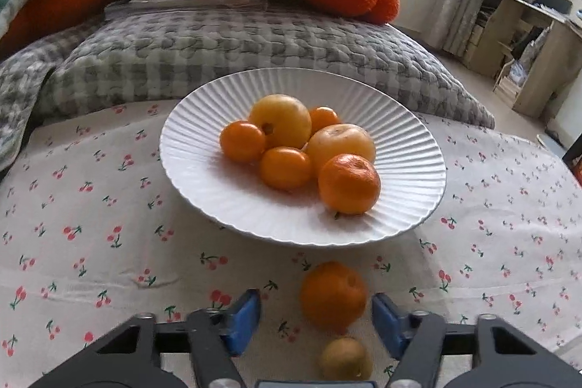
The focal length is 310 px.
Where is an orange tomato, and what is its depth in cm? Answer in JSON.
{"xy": [241, 139], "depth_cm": 20.0}
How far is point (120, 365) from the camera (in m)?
0.059
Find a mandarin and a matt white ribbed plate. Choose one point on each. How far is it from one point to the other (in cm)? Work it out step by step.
Mandarin: at (349, 182), depth: about 17.4 cm
Matt white ribbed plate: at (230, 193), depth: about 18.8 cm
Offset in the image plane: about 7.3 cm
Depth offset = 18.8 - 17.4 = 1.4 cm
Total distance = sqrt(offset in the image plane^2 + depth offset^2) = sqrt(7.3^2 + 1.4^2) = 7.4 cm
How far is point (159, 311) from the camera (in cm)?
15.6
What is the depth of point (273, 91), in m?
0.266
